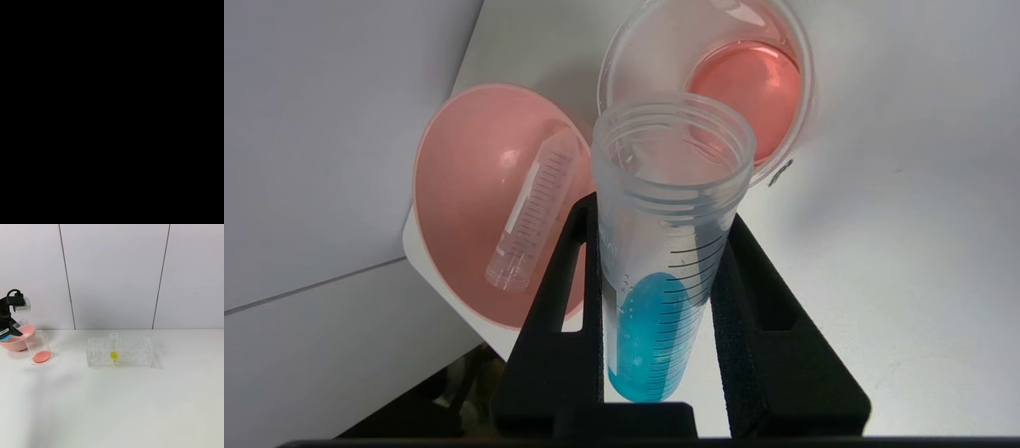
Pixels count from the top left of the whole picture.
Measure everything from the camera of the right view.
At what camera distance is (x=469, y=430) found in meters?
1.57

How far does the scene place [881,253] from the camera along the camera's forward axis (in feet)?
0.76

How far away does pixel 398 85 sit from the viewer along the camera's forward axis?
0.964ft

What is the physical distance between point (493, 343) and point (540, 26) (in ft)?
0.93

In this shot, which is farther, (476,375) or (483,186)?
(476,375)

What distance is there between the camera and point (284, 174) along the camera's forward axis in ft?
0.87

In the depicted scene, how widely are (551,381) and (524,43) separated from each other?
0.29 meters

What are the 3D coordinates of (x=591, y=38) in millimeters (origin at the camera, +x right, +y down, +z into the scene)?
(-21, -129, 280)

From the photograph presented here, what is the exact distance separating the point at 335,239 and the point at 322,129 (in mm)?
110

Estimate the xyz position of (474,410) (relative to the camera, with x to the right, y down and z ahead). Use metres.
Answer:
(-0.565, 0.713, 1.543)

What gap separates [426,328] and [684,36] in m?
0.53

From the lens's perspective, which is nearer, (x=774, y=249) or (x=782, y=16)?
(x=782, y=16)

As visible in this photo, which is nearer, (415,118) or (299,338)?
(415,118)

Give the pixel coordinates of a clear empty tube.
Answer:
(533,212)

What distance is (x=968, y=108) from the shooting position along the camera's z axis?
201mm

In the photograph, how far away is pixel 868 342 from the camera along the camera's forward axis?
9.57 inches

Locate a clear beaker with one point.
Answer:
[628,61]

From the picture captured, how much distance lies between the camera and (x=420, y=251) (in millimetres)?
403

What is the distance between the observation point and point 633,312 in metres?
0.11
